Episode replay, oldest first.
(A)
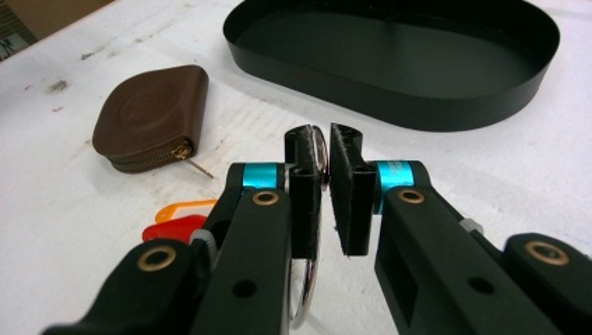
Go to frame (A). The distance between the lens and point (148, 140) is 0.225 m.
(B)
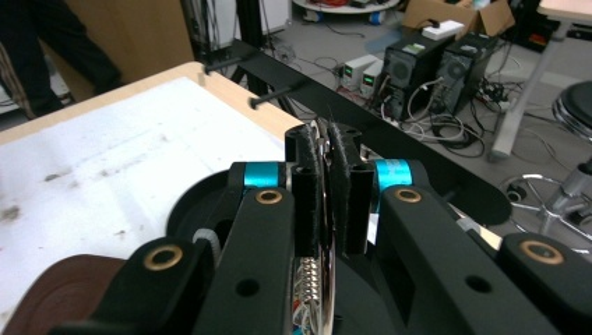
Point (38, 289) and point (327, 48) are 2.255 m apart.
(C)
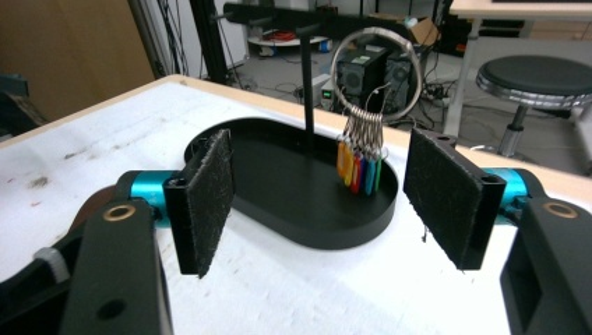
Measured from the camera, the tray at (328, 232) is 0.286 m away.
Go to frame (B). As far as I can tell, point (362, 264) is 0.315 m from the camera.
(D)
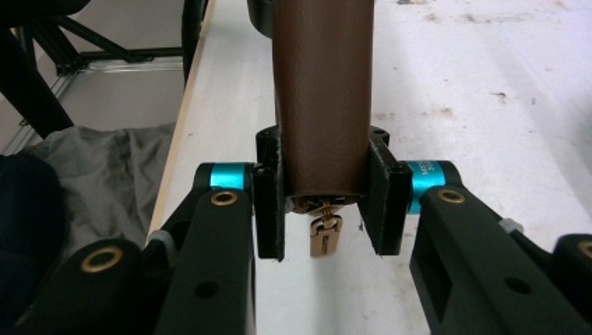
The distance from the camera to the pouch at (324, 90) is 0.093 m.
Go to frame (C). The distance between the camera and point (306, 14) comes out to 0.311 m.
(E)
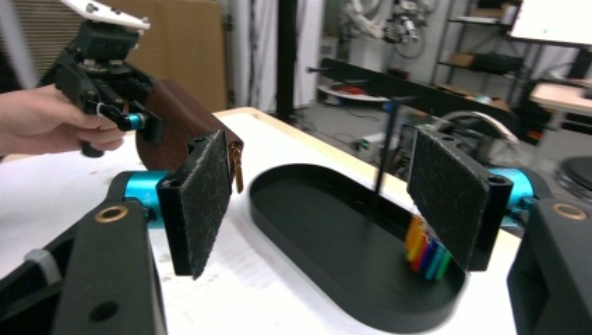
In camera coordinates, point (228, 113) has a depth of 0.813 m.
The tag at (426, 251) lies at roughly 0.314 m from the camera.
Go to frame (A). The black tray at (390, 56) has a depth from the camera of 0.273 m.
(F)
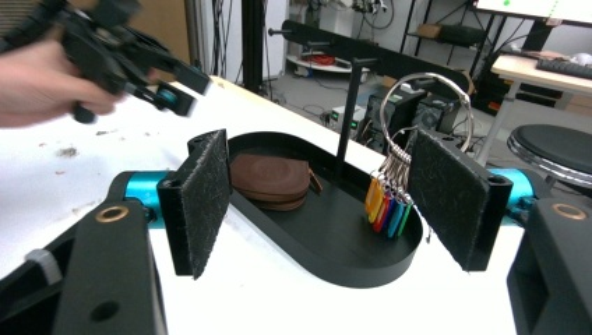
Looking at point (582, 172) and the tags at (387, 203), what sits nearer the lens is the tags at (387, 203).
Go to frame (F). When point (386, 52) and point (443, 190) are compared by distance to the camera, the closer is point (443, 190).
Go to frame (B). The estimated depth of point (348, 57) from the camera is 2.109 m.
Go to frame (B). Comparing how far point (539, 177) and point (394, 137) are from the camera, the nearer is point (394, 137).
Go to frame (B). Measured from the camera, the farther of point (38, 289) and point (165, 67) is point (165, 67).
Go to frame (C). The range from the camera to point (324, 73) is 2.386 m.
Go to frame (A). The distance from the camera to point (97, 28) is 0.465 m.
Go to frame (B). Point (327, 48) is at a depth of 2.246 m.
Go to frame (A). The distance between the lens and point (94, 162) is 0.261 m.
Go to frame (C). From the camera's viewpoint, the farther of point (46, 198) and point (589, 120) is point (589, 120).
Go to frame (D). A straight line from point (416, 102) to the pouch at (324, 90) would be 0.176 m long.
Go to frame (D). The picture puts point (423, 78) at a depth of 0.260 m.
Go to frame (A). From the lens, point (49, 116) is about 0.324 m away.
